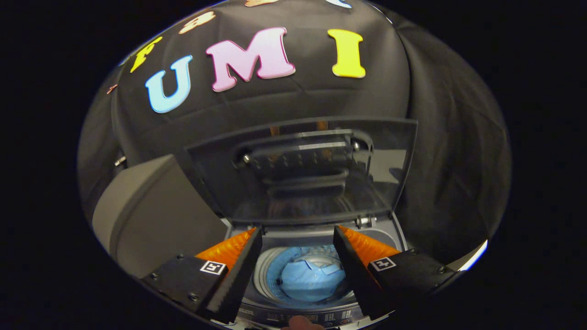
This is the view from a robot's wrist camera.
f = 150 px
How far away does point <175, 178> sit from the point where this was shot? No need to be exact. Say it as you would aloud.
Answer:
twenty-two centimetres
please estimate depth for point <258, 103>
No need to be exact. Say it as you would aloud.
Answer:
fifty-six centimetres
I want the one farther from the camera, point <335, 116> or point <247, 92>.
Answer:
point <335, 116>
Less than 30 centimetres between the lens and point <182, 163>?
Answer:
no
Estimate, in the real 3D scene, the distance from point <372, 75> to point <175, 178>. No need to be exact. Say it as you would aloud.
Answer:
eighty-three centimetres
